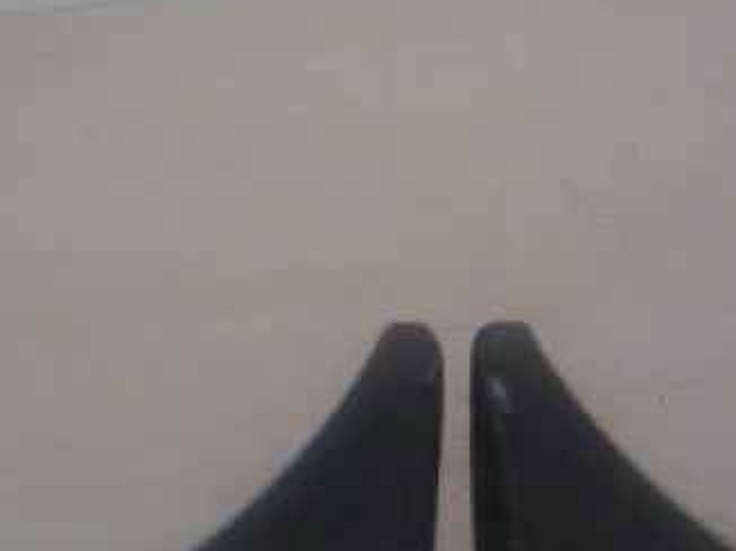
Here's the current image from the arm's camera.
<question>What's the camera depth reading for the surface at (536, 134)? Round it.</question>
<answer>49 centimeters</answer>
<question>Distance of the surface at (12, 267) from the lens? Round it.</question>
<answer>48 centimeters</answer>
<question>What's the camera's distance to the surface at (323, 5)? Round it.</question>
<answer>62 centimeters</answer>
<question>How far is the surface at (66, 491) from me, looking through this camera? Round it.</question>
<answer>38 centimeters</answer>
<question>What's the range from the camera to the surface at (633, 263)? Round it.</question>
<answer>41 centimeters</answer>
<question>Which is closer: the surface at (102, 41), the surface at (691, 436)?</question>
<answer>The surface at (691, 436)</answer>
